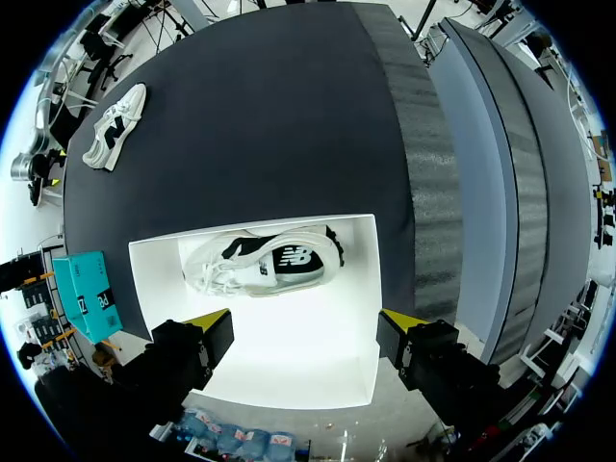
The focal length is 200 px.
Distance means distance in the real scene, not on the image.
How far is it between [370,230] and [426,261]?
0.21 metres

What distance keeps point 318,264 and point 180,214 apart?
0.31m

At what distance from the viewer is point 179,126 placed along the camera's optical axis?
0.36 m

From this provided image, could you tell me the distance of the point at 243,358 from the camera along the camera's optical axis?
39.3 cm

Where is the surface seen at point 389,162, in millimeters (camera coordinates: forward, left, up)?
(333, -152, 135)

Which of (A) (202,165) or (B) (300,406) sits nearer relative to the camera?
(B) (300,406)

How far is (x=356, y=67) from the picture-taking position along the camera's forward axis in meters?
0.31

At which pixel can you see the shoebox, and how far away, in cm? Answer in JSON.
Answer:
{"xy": [280, 366], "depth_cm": 37.2}

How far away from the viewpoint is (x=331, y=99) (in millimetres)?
328

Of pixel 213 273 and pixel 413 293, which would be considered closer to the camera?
pixel 213 273

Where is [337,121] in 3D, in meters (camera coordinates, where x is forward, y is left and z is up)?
(0.333, -0.058, 0.212)

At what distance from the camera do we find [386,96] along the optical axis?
31.7cm

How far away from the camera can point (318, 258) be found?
1.027 feet

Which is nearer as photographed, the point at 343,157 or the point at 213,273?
the point at 213,273

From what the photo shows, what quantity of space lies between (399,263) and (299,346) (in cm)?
26.2

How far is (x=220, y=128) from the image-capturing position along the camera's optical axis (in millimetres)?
352

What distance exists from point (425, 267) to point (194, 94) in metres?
0.65

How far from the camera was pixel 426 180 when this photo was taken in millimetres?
329
